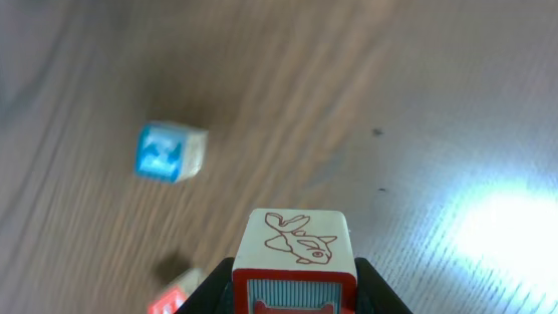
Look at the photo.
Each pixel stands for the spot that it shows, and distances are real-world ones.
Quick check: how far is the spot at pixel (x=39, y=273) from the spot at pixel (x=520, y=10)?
38.8cm

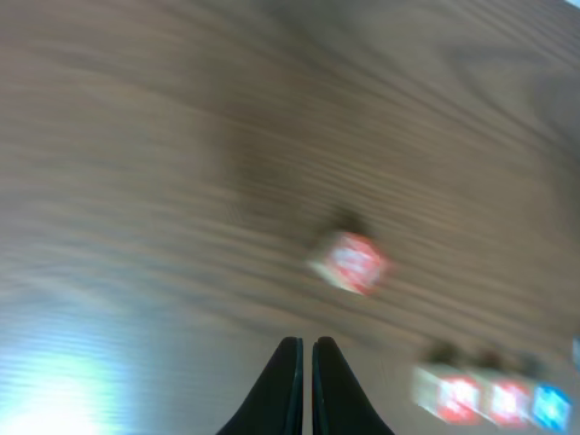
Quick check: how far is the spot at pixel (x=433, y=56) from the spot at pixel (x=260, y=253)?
21.7cm

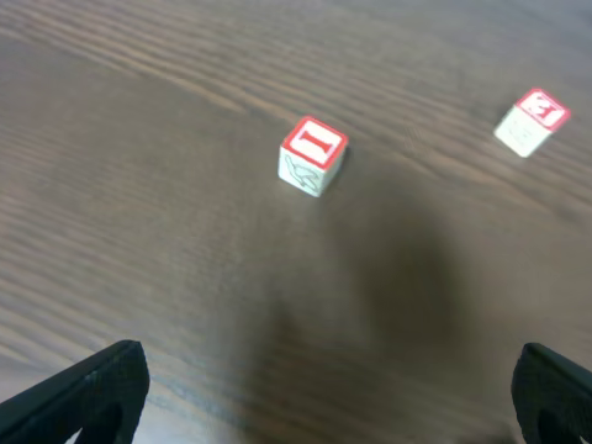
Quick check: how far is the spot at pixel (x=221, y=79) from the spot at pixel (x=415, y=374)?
22.9cm

